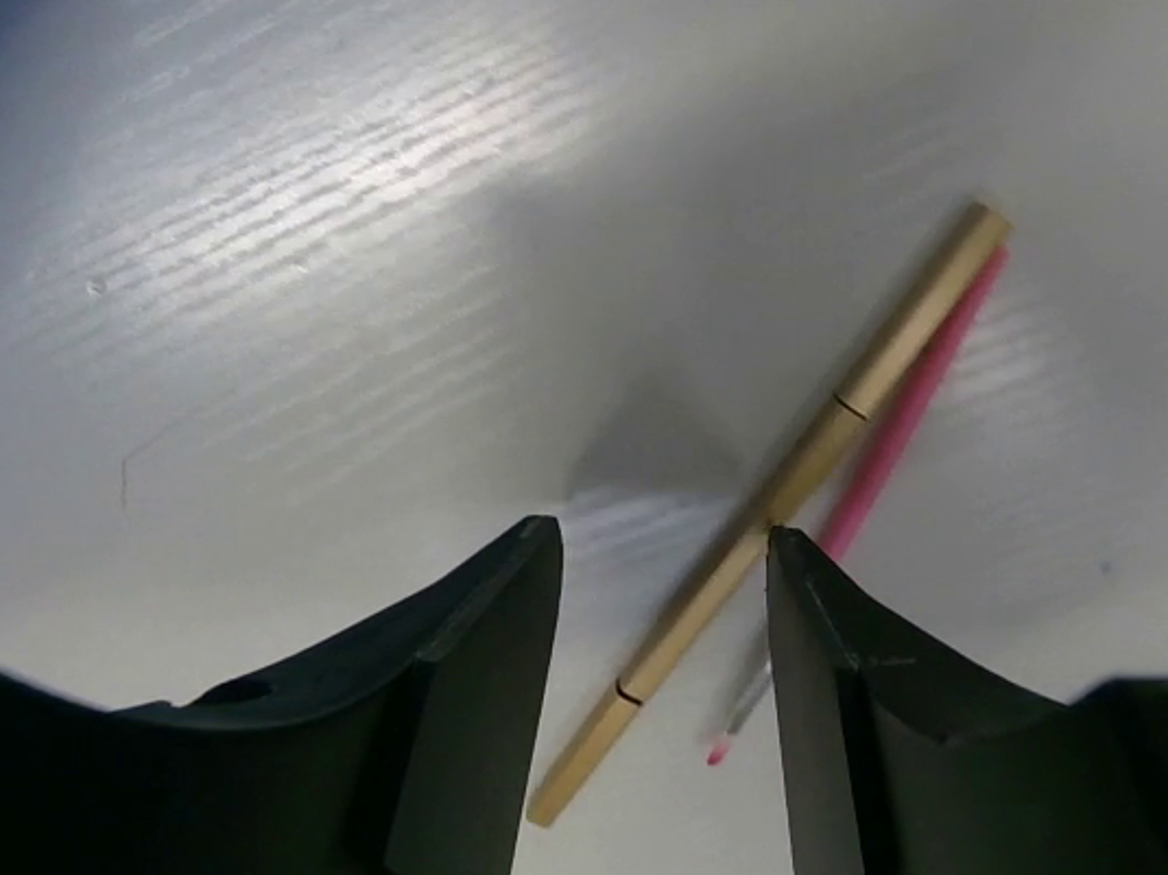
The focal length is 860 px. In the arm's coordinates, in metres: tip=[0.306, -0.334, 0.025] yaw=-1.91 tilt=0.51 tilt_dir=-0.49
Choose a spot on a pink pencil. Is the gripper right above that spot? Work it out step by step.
Pink pencil: at (922, 382)
Spot straight below the gripper: (654, 511)
Offset right in the picture ~ 0.048 m
Offset up in the picture ~ 0.026 m
Picture right, in the arm's axes = (cos(yaw), sin(yaw)) = (cos(-1.91), sin(-1.91)) = (-0.333, -0.943)
Picture up, in the arm's axes = (-sin(yaw), cos(yaw)) = (0.943, -0.333)
Move = offset right * picture right + offset up * picture up = 0.048 * (-0.333, -0.943) + 0.026 * (0.943, -0.333) = (0.009, -0.054) m
New position = tip + move = (0.306, -0.334) + (0.009, -0.054) = (0.315, -0.388) m
Distance to move = sqrt(0.009**2 + (-0.054)**2) = 0.055 m
Lined up (within 0.02 m)? 0.055 >= 0.02, so no
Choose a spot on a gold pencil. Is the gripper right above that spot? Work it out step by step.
Gold pencil: at (981, 230)
Spot straight below the gripper: (654, 511)
Offset right in the picture ~ 0.055 m
Offset up in the picture ~ 0.052 m
Picture right, in the arm's axes = (cos(yaw), sin(yaw)) = (cos(-1.91), sin(-1.91)) = (-0.333, -0.943)
Picture up, in the arm's axes = (-sin(yaw), cos(yaw)) = (0.943, -0.333)
Move = offset right * picture right + offset up * picture up = 0.055 * (-0.333, -0.943) + 0.052 * (0.943, -0.333) = (0.031, -0.069) m
New position = tip + move = (0.306, -0.334) + (0.031, -0.069) = (0.337, -0.403) m
Distance to move = sqrt(0.031**2 + (-0.069)**2) = 0.076 m
Lined up (within 0.02 m)? 0.076 >= 0.02, so no
